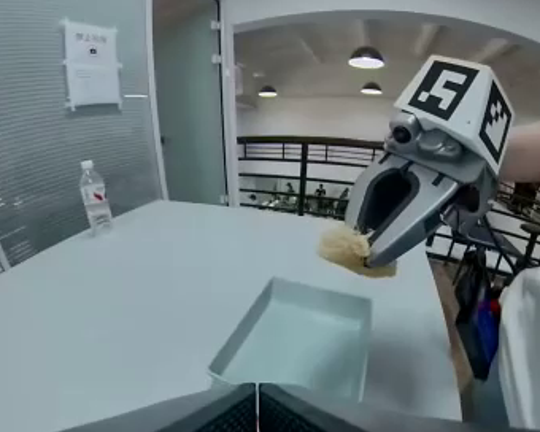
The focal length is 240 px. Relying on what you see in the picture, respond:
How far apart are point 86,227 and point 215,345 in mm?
1206

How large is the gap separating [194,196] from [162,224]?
1722mm

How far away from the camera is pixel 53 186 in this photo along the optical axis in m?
0.903

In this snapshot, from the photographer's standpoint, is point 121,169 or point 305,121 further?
point 305,121

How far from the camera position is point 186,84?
2.031m

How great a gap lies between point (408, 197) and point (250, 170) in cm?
276.0

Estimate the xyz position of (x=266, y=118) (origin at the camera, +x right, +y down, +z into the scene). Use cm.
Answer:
(-4.7, -136.1, 331.9)

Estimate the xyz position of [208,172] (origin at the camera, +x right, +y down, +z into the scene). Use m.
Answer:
(-0.590, -0.437, 2.323)

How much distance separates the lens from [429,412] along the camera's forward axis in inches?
7.07

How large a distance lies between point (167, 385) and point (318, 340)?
19.8cm

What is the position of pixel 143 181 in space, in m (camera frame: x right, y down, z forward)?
(-0.793, -0.240, 1.430)

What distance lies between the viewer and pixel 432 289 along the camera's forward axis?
1.254 feet

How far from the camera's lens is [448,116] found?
16.3 cm

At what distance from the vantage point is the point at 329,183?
2337 mm

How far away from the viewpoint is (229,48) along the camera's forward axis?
2.108 metres

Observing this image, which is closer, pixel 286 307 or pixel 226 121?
pixel 286 307

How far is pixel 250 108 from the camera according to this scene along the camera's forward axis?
3317mm

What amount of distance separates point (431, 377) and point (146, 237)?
66.6 cm

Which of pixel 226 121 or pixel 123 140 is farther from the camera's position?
pixel 226 121

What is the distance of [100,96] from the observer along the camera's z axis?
1.094 meters

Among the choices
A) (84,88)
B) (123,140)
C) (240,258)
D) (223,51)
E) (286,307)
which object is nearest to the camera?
(286,307)

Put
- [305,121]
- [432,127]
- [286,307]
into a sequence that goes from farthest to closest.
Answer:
[305,121]
[286,307]
[432,127]

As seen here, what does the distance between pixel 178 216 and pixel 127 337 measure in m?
0.499
